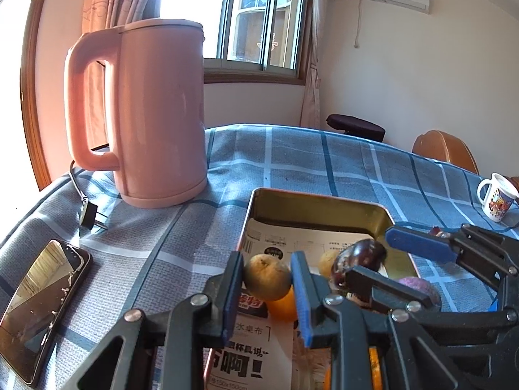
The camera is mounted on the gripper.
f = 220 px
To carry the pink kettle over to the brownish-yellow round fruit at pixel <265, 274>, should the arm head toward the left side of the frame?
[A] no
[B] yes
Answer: [A]
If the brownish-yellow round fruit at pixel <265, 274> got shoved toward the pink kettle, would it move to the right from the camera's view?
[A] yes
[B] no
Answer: [B]
